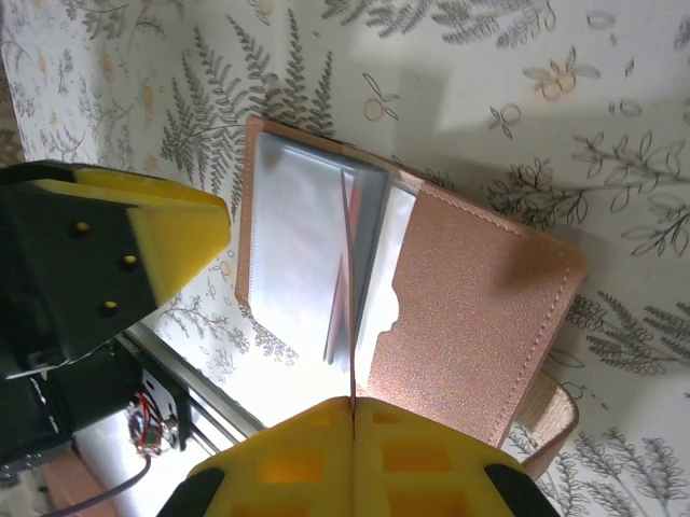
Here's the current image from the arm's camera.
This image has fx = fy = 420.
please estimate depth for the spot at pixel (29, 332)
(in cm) 14 cm
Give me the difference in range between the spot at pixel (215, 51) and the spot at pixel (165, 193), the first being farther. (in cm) 4 cm
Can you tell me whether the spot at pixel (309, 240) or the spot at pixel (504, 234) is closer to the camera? The spot at pixel (504, 234)
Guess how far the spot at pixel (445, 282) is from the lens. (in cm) 15 cm
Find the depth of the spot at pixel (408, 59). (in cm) 14 cm
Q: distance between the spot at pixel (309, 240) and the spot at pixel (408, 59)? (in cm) 8 cm
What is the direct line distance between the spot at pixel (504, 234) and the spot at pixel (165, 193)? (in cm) 13 cm
